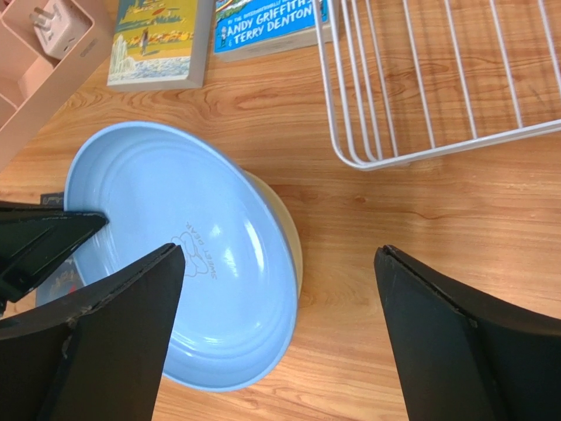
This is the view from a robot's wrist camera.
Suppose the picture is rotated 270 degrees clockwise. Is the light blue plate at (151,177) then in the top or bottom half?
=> Bottom.
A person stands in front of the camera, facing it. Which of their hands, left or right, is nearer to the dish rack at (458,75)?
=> Left.
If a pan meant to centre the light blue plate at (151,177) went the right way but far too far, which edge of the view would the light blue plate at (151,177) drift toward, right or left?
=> Right.
